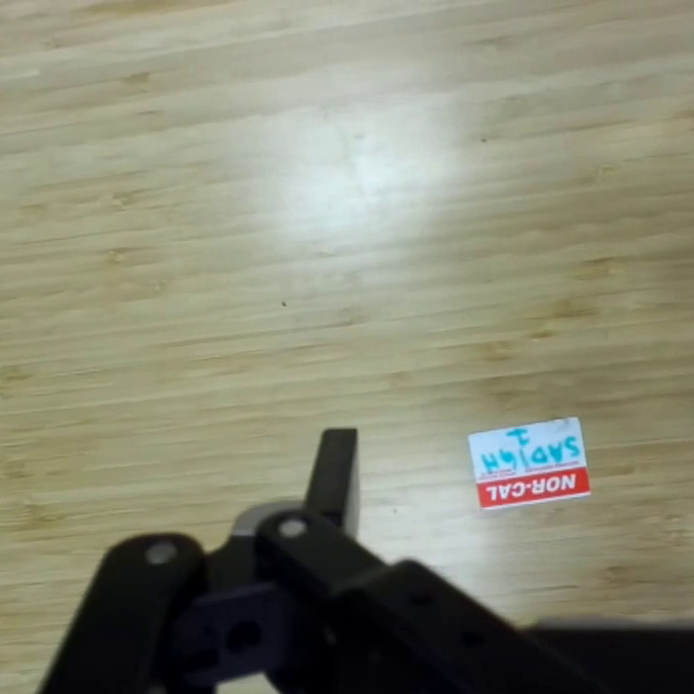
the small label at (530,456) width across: 5cm
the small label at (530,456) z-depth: 34cm
